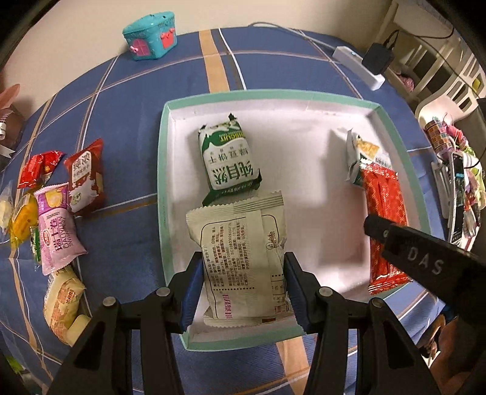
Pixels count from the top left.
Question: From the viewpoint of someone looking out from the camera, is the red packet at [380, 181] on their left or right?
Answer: right

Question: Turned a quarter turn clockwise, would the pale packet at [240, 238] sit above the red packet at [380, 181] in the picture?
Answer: yes

